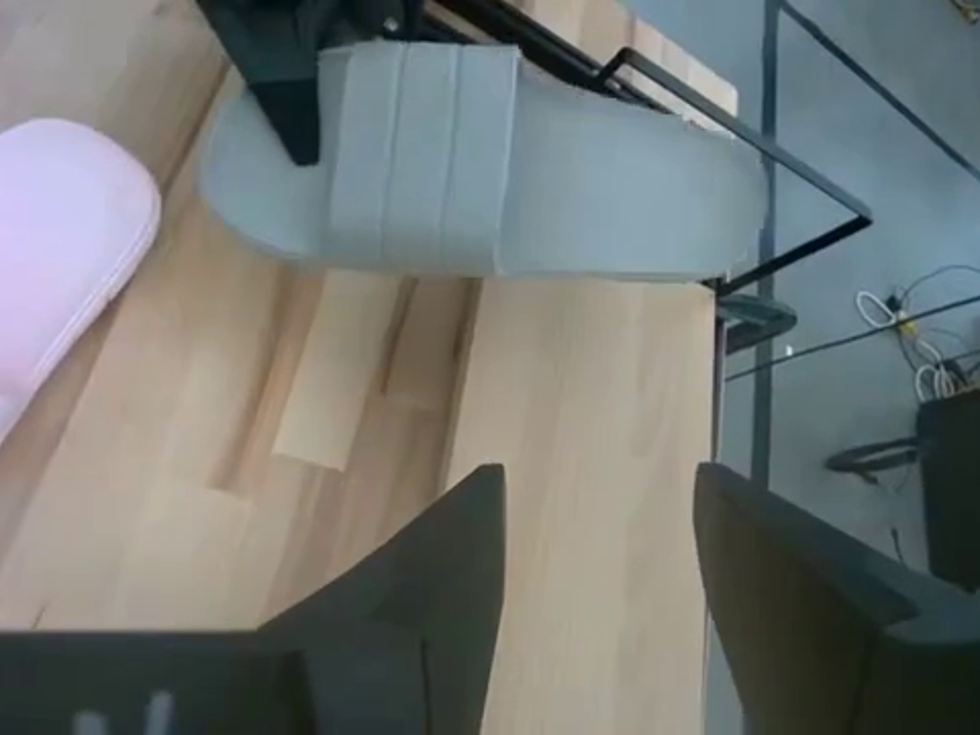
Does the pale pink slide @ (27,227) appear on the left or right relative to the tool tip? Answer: Left!
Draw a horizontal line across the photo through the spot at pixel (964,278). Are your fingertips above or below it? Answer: Below.
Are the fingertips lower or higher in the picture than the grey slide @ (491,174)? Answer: Lower.
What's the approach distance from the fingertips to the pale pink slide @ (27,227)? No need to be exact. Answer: Roughly 8 in.
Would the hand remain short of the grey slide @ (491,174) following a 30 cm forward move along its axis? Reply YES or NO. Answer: NO
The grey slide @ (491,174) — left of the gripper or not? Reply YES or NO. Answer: YES
